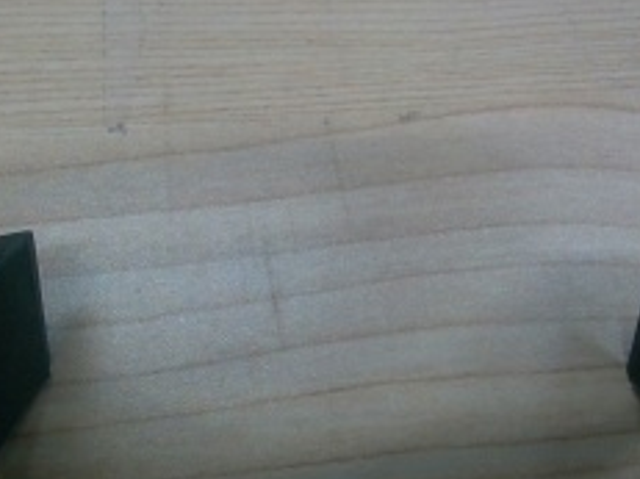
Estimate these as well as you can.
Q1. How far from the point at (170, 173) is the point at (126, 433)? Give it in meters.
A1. 0.048 m

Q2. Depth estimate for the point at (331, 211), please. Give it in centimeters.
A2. 11.1 cm

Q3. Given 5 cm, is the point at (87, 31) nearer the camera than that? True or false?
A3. false

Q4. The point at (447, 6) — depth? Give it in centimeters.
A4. 13.4 cm

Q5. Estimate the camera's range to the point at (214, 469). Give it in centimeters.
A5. 9.1 cm

